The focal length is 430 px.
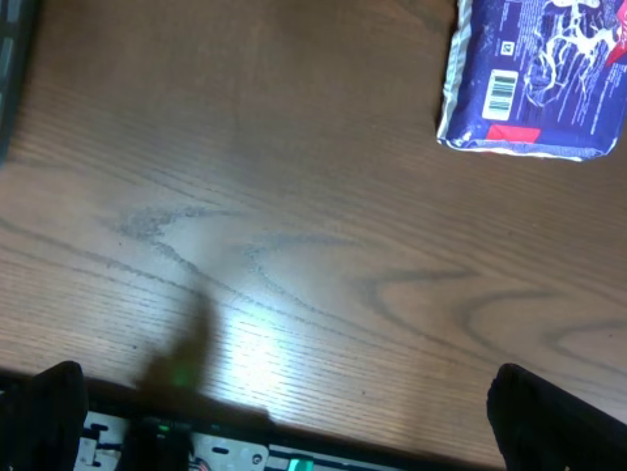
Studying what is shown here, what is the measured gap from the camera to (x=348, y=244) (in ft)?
1.238

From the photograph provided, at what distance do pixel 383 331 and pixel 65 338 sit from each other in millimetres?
289

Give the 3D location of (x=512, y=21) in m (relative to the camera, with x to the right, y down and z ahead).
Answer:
(0.134, -0.144, 0.294)

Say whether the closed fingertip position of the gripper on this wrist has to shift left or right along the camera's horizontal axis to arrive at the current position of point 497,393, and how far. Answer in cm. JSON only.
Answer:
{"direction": "right", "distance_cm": 4.8}

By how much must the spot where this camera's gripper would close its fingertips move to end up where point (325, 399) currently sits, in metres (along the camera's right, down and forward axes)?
(0.019, 0.126, 0.319)

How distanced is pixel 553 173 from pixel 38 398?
41.8 centimetres

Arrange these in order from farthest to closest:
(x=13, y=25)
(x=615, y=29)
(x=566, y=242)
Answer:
(x=566, y=242) → (x=615, y=29) → (x=13, y=25)

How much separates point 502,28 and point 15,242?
40.6cm

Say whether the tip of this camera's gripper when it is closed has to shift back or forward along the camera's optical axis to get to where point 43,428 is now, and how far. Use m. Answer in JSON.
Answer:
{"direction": "back", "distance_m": 0.018}

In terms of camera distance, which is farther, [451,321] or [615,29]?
[451,321]

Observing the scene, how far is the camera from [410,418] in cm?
43.2

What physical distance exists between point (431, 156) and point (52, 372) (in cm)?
33.9

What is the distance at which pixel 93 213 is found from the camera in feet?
1.113

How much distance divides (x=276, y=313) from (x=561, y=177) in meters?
0.282

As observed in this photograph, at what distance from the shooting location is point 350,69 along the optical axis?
13.45 inches

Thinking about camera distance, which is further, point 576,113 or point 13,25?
point 576,113

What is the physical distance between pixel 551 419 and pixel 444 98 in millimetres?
310

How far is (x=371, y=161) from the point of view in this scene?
0.362m

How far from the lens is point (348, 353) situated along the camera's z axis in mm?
404

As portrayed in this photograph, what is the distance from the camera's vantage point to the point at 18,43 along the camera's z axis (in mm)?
284

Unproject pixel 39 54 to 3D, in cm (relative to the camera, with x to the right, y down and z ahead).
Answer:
(-20.8, -13.7, 30.6)

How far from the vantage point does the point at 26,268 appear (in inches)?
13.47

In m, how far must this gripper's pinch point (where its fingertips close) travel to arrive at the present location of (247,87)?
0.286

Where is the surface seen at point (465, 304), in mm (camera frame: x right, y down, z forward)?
(142, 65, 408)

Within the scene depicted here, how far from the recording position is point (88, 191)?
335mm

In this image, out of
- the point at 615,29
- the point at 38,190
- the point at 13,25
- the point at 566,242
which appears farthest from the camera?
the point at 566,242

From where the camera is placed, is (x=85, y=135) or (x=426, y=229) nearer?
(x=85, y=135)
